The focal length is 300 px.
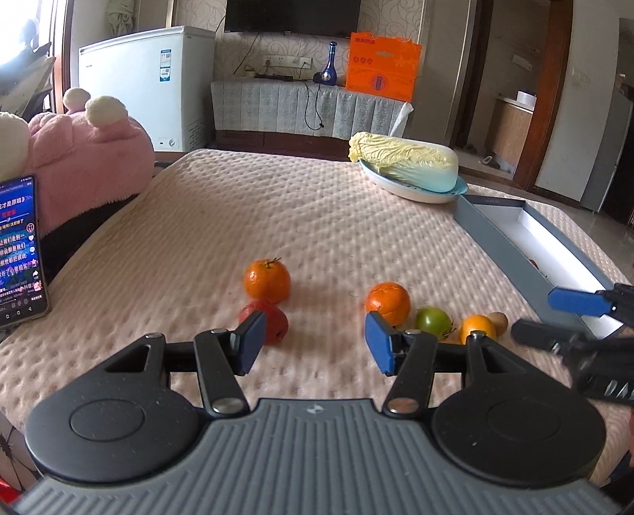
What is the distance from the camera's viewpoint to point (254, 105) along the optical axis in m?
1.649

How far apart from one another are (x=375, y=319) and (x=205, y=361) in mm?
78

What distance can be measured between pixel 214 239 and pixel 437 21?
226.5 cm

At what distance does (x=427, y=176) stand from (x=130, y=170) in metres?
0.457

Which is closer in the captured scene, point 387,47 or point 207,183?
point 207,183

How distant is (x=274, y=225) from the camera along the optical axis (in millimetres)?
357

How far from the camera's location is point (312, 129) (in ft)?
5.624

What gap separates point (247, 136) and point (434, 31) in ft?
5.126

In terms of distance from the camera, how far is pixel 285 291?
25.1cm

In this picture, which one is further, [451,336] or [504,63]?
[504,63]

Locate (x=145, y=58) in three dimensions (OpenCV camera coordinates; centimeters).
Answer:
(-98.0, -108.7, 122.7)

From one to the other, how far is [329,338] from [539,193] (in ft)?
10.027

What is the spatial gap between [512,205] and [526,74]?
12.178ft

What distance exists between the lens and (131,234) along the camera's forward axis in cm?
30.3

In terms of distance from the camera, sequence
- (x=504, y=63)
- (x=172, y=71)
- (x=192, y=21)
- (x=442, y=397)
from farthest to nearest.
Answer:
(x=504, y=63) > (x=192, y=21) > (x=172, y=71) > (x=442, y=397)

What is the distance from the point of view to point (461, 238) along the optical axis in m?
0.389

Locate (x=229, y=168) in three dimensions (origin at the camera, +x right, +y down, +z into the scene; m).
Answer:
(-0.150, -0.140, 0.489)

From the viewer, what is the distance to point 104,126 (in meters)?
0.280

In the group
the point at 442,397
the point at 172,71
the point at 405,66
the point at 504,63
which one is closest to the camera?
the point at 442,397

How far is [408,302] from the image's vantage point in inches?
9.44

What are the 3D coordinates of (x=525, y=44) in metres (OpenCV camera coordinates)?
(2.580, -2.512, 2.275)

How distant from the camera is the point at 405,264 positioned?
325mm

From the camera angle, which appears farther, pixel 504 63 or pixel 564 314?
pixel 504 63
